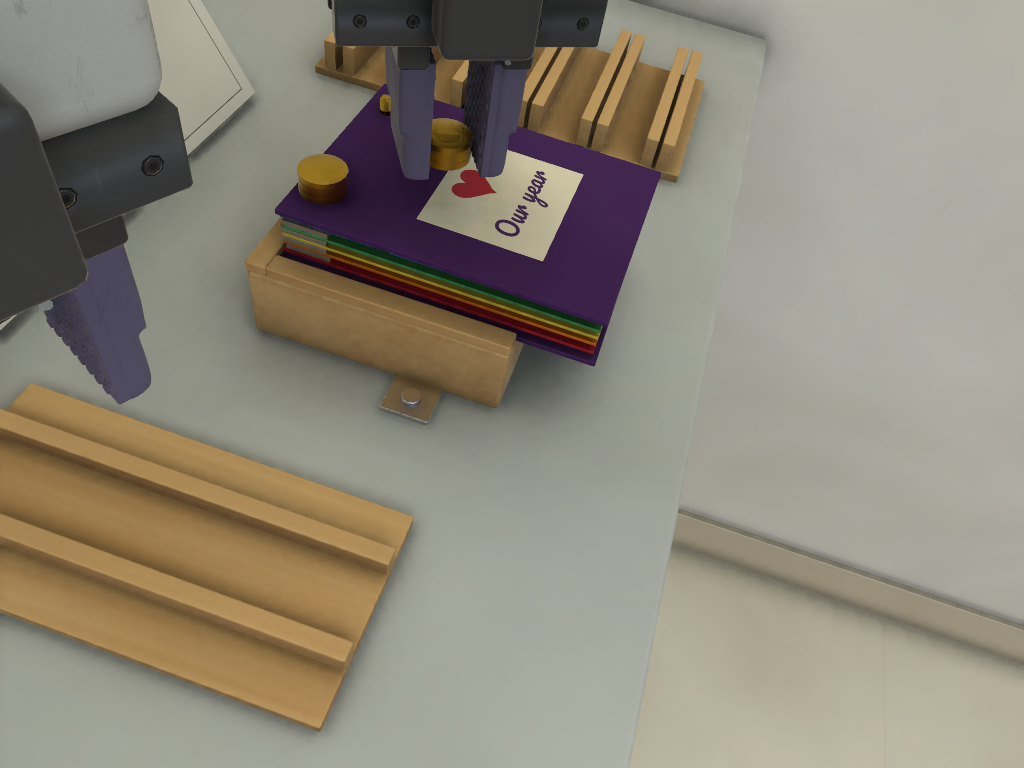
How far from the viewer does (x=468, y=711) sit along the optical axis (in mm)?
291

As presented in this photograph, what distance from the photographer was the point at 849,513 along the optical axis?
3.595ft

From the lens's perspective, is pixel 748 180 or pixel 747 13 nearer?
pixel 747 13

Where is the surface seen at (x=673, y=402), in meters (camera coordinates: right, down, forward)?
(0.082, 0.009, 0.399)

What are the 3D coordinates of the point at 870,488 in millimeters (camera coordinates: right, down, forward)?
(477, 139, 1045)

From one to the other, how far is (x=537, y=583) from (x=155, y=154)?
0.750 ft

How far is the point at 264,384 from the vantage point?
1.213ft

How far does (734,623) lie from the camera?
1.198 metres

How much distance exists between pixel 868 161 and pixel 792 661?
30.36 inches

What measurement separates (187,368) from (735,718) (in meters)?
0.997

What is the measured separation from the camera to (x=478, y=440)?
36.7 cm

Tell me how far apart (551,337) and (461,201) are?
0.076 m

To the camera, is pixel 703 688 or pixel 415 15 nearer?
pixel 415 15

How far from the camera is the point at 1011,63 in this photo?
2.063ft

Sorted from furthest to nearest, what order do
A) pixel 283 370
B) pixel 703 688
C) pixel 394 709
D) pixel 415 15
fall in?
pixel 703 688
pixel 283 370
pixel 394 709
pixel 415 15

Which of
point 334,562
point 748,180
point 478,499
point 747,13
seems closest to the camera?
point 334,562

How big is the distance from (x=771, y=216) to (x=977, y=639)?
835mm

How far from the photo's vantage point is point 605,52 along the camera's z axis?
59.9 cm

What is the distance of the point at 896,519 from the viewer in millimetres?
1076

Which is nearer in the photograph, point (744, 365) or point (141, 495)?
point (141, 495)

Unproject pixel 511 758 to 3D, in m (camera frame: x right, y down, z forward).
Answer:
(0.000, 0.135, 0.283)

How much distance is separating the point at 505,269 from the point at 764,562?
1.027 meters

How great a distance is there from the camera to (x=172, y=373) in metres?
0.366
